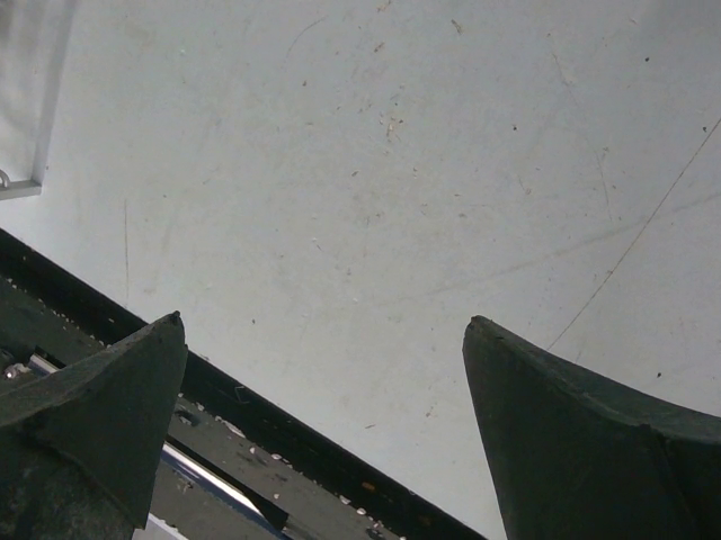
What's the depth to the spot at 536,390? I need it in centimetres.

10.0 centimetres

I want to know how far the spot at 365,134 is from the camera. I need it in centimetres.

25.2 centimetres

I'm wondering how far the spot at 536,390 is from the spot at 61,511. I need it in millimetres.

90 millimetres

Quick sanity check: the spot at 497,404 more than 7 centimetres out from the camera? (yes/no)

yes

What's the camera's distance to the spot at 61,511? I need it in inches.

3.0 inches

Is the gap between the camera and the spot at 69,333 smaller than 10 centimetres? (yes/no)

no

